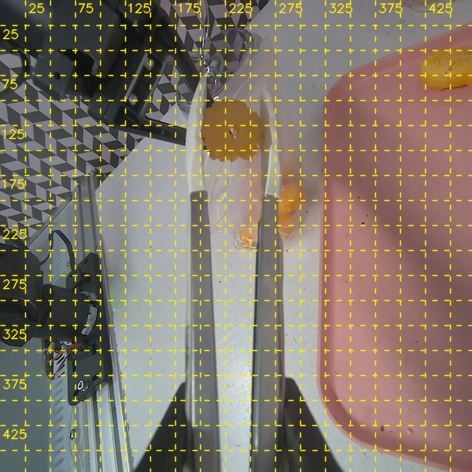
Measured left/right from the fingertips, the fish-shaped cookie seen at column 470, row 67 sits 193 mm right.
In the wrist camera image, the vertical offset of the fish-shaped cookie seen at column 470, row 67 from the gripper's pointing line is 114 mm up.
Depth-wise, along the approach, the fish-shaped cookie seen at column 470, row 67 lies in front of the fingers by 183 mm.
